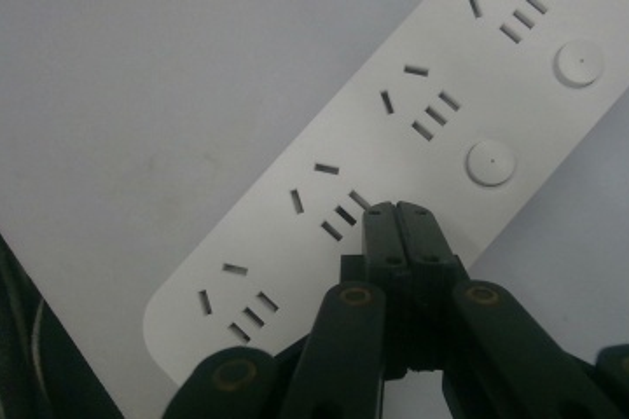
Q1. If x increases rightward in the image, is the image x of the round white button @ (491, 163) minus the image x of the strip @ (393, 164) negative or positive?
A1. positive

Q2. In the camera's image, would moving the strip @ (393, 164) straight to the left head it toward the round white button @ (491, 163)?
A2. no

